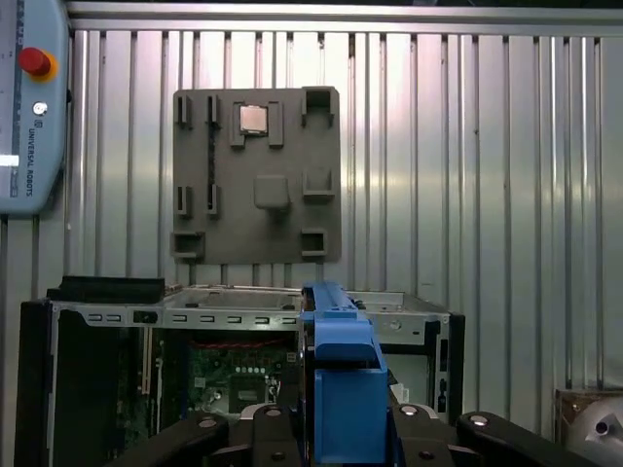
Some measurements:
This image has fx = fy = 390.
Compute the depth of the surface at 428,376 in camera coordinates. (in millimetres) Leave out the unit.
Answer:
324
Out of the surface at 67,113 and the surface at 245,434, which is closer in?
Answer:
surface at 245,434
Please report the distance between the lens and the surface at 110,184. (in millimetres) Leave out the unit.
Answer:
487
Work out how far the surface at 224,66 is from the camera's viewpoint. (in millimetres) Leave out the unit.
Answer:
492
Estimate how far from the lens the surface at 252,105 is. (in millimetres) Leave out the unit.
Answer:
478
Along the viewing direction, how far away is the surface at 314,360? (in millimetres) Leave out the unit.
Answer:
119
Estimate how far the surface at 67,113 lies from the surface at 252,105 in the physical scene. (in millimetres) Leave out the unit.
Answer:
236
